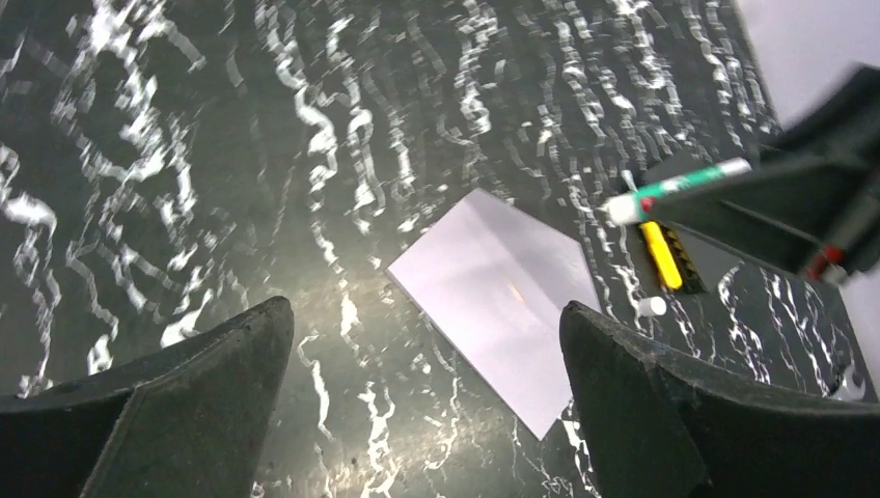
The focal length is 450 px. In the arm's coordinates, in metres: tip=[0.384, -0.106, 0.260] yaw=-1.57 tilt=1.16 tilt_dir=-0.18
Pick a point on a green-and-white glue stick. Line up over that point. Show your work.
Green-and-white glue stick: at (628, 208)
Going straight down, the gripper lands at: (312, 342)
Gap right in the picture ~ 0.160 m
Gap up in the picture ~ 0.078 m
Picture right, in the arm's axes = (cos(yaw), sin(yaw)) = (cos(-1.57), sin(-1.57)) = (0.001, -1.000)
Picture up, in the arm's axes = (-sin(yaw), cos(yaw)) = (1.000, 0.001)
Move = gap right * picture right + gap up * picture up = 0.160 * (0.001, -1.000) + 0.078 * (1.000, 0.001) = (0.078, -0.160) m
Target = tip + move = (0.384, -0.106) + (0.078, -0.160) = (0.462, -0.266) m
Distance to move = sqrt(0.078**2 + (-0.160)**2) = 0.178 m
Lined up to begin with (within 0.02 m)? 0.178 >= 0.02, so no
